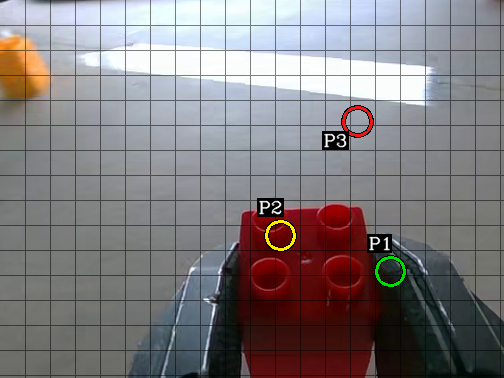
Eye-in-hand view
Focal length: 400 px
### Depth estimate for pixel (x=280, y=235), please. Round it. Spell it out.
Three inches

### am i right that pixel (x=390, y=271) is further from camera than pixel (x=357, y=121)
No

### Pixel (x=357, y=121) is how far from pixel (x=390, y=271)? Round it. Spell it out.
Seven inches

